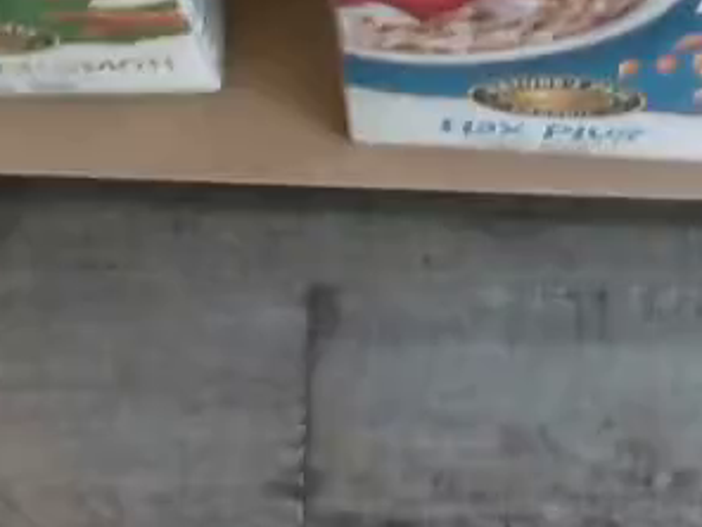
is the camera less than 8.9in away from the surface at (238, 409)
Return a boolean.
False
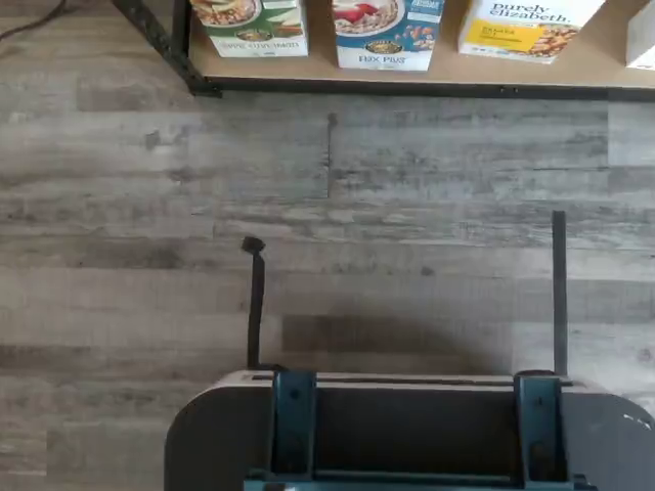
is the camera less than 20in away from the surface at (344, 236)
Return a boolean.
False
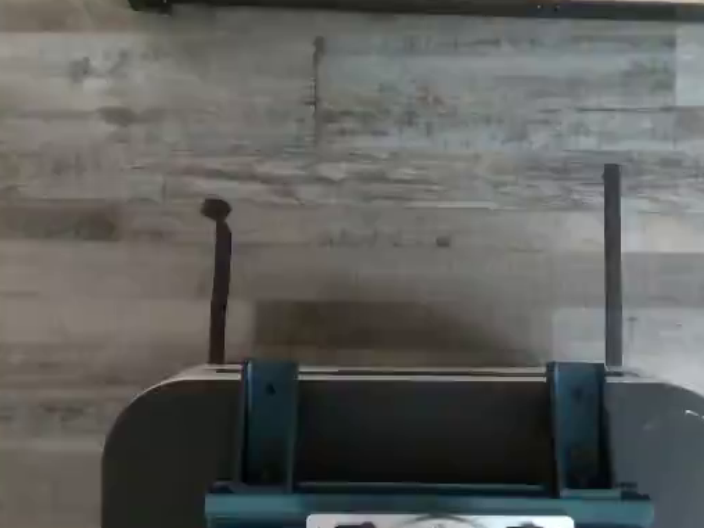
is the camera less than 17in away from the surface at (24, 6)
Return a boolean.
False
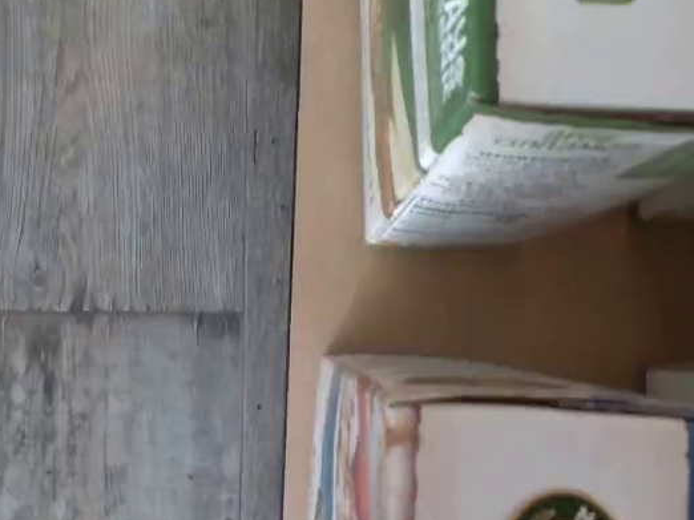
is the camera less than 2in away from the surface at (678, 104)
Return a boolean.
False
